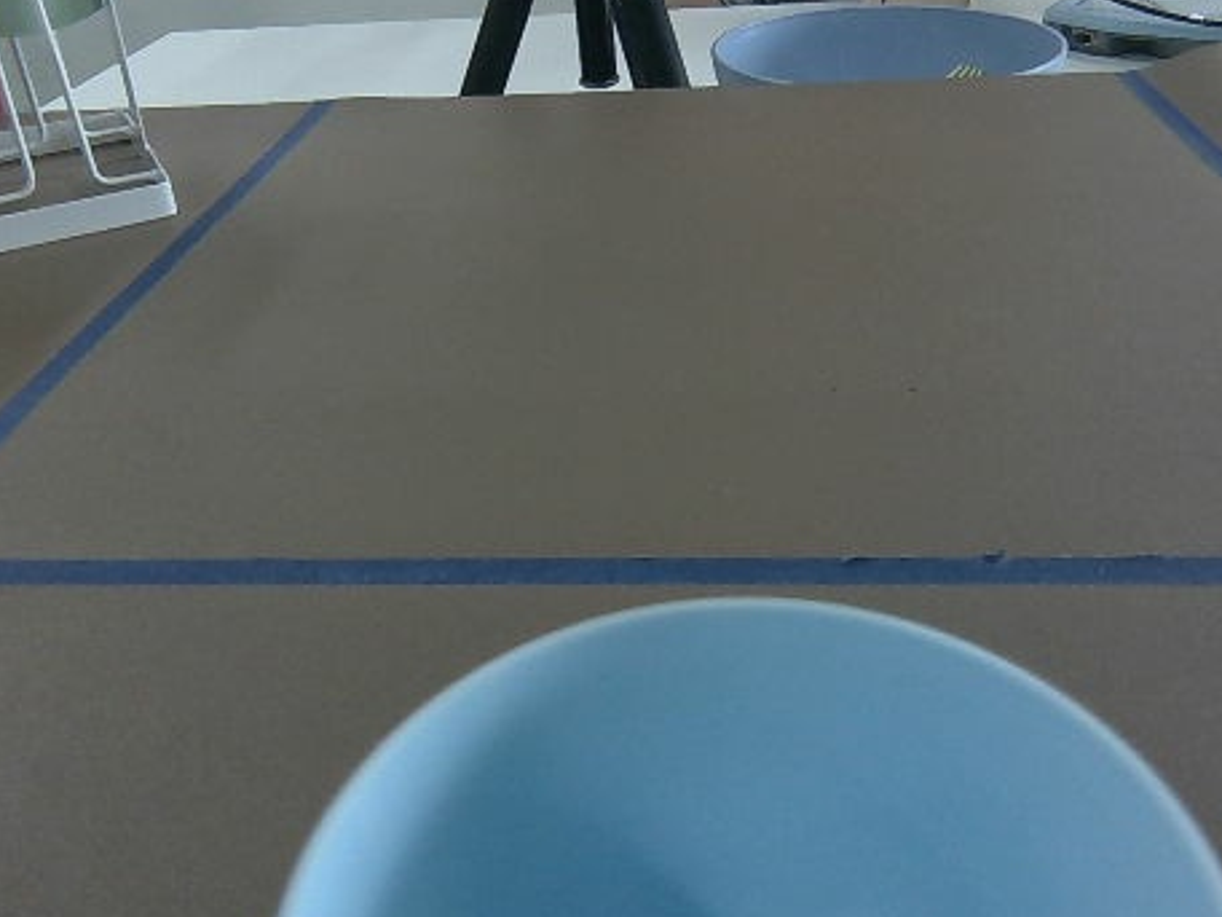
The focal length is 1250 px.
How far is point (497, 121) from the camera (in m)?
0.59
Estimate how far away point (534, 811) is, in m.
0.18
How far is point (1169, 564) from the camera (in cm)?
27.4
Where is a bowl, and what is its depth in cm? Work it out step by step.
Position in the image: (832, 44)
Edges: (713, 49), (1061, 36)
Size in the image = sqrt((1061 - 713)**2 + (49 - 36)**2) = 348 px
Real size ~ 19.7 cm
Distance = focal length * real size / size in the image = 1250 * 19.7 / 348 = 70.8 cm
